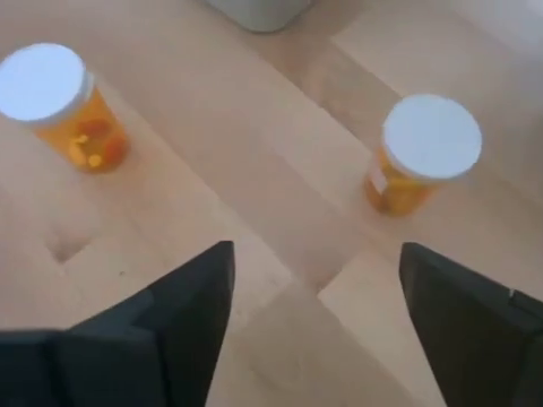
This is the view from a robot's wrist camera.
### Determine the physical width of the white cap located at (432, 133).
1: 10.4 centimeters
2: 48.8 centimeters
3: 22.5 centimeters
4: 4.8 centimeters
4

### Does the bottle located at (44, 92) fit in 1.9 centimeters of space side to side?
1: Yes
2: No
2

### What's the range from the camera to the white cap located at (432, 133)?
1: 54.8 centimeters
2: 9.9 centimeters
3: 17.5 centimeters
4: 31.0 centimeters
3

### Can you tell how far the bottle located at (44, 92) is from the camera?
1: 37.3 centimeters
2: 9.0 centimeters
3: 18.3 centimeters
3

